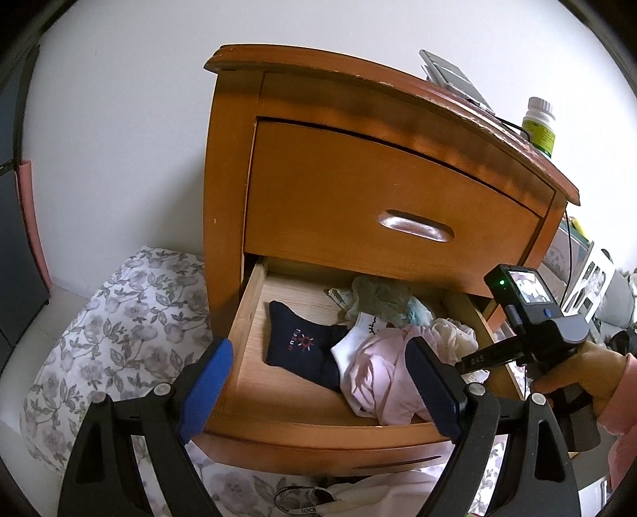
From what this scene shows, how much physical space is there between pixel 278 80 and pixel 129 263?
70.2cm

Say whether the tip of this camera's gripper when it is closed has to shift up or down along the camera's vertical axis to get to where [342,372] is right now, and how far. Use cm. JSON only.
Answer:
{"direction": "down", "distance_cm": 7.7}

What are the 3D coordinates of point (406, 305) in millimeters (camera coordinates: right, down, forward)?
(138, 51, 362)

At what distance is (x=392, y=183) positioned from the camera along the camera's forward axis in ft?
0.746

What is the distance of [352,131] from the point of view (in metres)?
0.197

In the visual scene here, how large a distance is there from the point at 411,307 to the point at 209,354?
32.4 cm

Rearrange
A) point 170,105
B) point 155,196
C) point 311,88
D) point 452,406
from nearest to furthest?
point 452,406 → point 311,88 → point 170,105 → point 155,196

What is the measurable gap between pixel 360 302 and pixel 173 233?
2.062 feet

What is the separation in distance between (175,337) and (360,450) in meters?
0.464

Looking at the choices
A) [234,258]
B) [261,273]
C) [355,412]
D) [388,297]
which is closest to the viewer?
[355,412]

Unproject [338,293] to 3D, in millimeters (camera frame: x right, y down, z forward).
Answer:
(34, 32, 394)

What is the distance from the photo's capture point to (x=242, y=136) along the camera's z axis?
0.196 m

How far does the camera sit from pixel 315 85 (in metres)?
0.169

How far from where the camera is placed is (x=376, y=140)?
0.670ft

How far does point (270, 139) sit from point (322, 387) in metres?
0.268

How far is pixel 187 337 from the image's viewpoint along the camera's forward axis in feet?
1.506

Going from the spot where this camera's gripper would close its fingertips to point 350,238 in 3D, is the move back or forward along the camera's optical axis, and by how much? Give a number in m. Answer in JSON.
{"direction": "forward", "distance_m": 0.134}

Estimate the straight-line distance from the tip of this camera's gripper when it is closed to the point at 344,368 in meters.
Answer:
0.152

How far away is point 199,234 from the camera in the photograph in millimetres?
676

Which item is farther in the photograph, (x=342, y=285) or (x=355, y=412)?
(x=342, y=285)

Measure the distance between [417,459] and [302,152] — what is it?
12.42 inches

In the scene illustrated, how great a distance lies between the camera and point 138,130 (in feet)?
1.572

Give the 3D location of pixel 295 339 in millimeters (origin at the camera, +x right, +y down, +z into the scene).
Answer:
(-26, 80, 284)

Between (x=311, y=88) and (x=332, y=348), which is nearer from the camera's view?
(x=311, y=88)

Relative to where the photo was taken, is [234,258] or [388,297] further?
[388,297]

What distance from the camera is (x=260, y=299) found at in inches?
14.11

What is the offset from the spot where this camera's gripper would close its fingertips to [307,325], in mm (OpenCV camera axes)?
(-13, 35, 186)
